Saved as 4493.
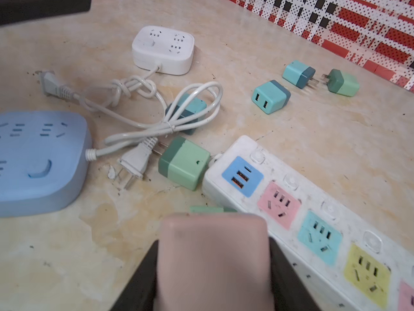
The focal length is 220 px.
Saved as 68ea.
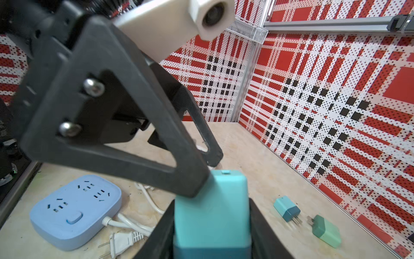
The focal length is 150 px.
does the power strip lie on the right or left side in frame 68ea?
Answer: left
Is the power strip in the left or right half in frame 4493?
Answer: right
